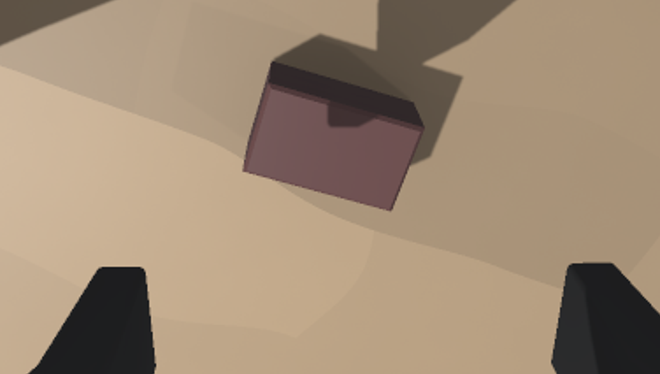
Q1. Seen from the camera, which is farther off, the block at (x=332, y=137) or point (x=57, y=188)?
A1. point (x=57, y=188)

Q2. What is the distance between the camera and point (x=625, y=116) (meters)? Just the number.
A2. 0.213

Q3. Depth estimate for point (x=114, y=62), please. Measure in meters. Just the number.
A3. 0.199

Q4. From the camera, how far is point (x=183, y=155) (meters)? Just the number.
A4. 0.213

